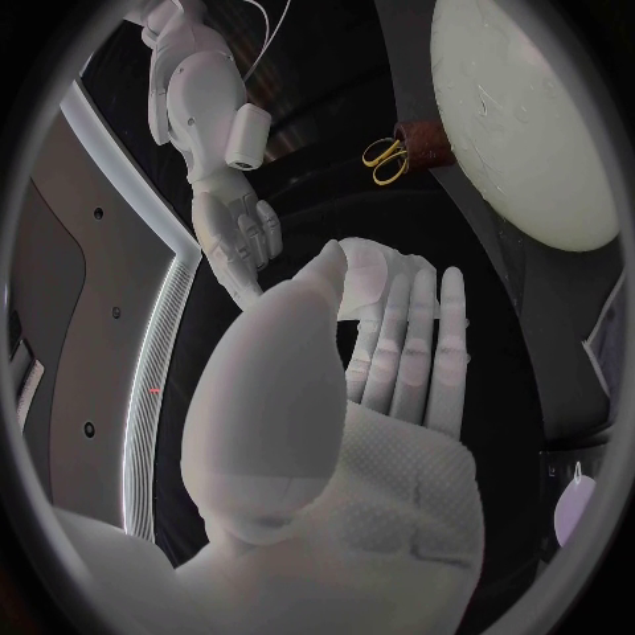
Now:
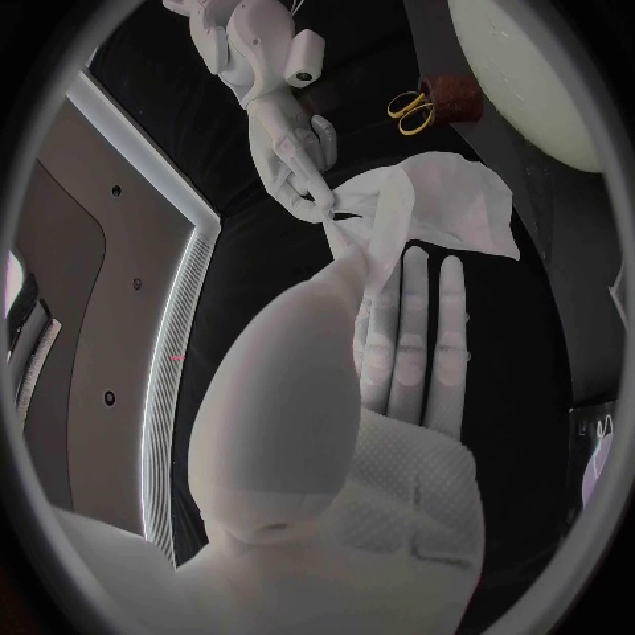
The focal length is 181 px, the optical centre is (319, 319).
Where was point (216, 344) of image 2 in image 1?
[195, 378]
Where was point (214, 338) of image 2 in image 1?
[194, 371]
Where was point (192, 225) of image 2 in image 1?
[173, 253]
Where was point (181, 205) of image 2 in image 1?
[163, 232]
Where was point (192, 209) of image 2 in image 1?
[173, 237]
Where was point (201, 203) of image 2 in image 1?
[183, 230]
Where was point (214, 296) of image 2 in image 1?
[194, 328]
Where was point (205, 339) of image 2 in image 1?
[185, 371]
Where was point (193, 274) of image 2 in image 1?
[173, 303]
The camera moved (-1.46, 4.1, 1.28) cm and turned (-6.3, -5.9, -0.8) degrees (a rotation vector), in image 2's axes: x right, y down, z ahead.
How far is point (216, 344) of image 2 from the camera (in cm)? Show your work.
Same point in image 1: (195, 378)
Lens distortion: too large to triangulate
Depth ≈ 92.4 cm
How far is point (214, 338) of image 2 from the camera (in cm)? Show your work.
Same point in image 1: (194, 371)
Lens distortion: too large to triangulate
Depth ≈ 94.7 cm
